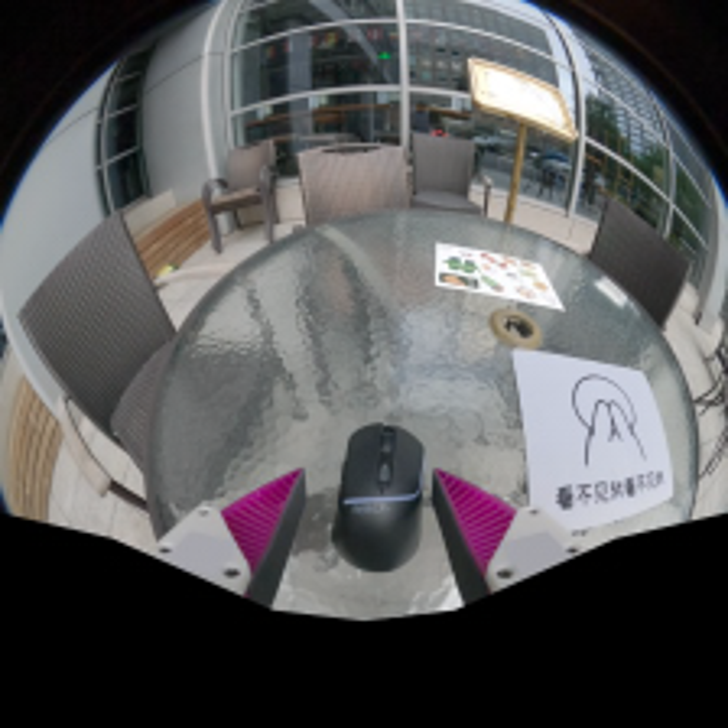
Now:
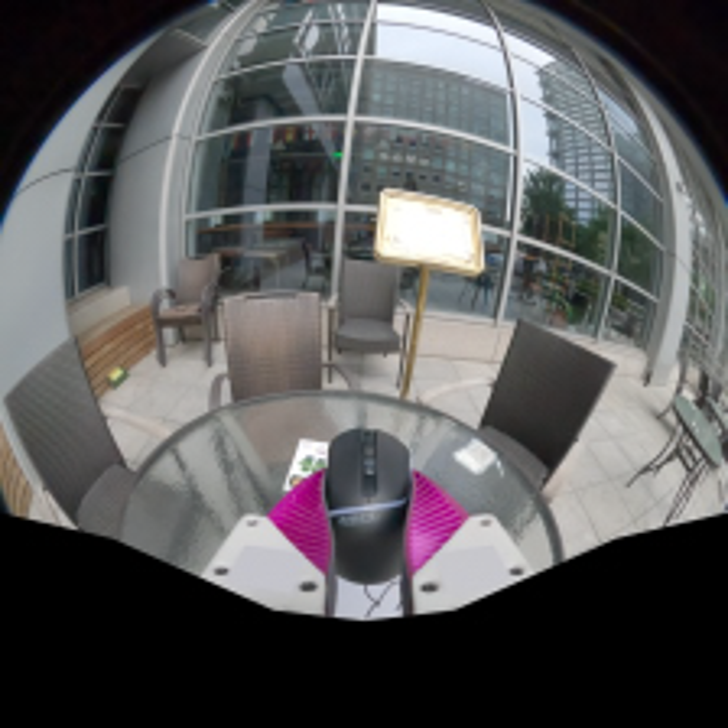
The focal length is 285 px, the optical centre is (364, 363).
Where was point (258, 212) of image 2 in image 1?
[310, 98]
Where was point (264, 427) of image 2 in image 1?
[383, 235]
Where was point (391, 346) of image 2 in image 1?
[473, 213]
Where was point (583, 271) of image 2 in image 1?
[643, 192]
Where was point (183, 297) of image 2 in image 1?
[237, 184]
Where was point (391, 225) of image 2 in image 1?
[484, 84]
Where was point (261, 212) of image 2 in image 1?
[314, 98]
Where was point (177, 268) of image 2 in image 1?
[226, 160]
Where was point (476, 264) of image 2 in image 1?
[571, 132]
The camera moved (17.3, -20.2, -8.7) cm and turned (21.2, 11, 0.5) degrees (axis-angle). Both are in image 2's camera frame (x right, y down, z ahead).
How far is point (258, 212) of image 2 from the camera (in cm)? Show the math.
Match in image 1: (310, 98)
Lens distortion: too large to triangulate
Depth by eye ≈ 252.3 cm
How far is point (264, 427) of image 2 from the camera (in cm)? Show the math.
Match in image 1: (383, 235)
Lens distortion: too large to triangulate
Depth by eye ≈ 65.5 cm
